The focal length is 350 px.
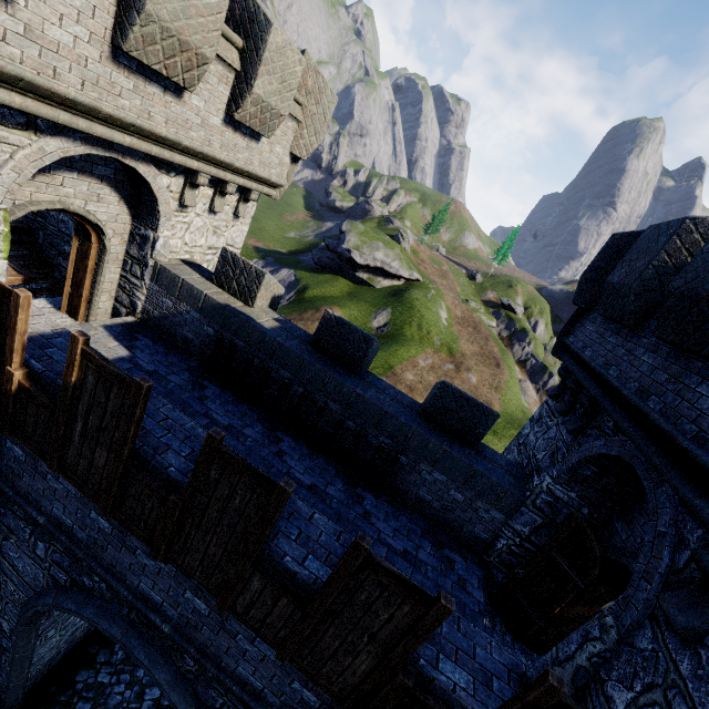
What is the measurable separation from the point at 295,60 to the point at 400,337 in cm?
3335

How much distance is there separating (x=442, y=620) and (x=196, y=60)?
8.56 m

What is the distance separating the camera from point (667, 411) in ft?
13.8

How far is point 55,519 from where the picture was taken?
568 centimetres

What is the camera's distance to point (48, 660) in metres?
9.77

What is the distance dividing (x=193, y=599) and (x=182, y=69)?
8.23m

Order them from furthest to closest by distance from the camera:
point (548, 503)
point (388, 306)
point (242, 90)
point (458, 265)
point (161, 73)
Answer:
point (458, 265), point (388, 306), point (242, 90), point (548, 503), point (161, 73)

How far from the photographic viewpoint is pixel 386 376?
33344mm

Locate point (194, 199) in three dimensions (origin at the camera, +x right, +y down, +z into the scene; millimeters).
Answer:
(-3803, -3671, 8422)

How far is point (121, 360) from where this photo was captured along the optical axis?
24.5ft

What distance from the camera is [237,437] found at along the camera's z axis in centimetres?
716

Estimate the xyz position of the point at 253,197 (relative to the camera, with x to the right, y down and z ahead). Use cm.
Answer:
(-283, -438, 991)

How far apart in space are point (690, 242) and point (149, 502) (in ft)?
28.4

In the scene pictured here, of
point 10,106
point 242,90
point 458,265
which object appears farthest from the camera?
point 458,265

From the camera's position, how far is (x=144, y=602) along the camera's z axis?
5391 millimetres

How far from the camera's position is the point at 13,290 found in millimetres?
4301

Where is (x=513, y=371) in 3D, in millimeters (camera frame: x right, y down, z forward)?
(19395, 2095, 43250)

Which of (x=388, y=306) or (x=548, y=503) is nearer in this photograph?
(x=548, y=503)

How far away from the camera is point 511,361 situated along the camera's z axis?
45.0 m

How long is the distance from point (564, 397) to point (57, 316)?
39.9 ft

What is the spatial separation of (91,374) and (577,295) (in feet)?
32.5

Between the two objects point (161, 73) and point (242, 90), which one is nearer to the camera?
point (161, 73)

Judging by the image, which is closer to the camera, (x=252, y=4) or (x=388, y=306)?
(x=252, y=4)
